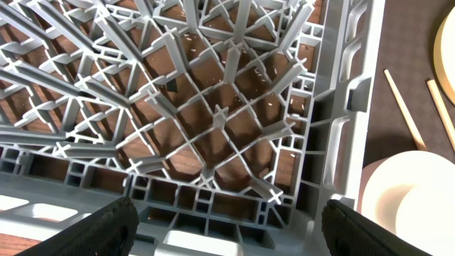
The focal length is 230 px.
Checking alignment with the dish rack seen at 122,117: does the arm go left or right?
left
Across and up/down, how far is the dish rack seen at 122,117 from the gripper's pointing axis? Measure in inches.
4.5 inches to the left; 1.1 inches down
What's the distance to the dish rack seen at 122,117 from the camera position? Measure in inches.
~9.8 inches
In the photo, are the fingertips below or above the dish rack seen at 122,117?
below
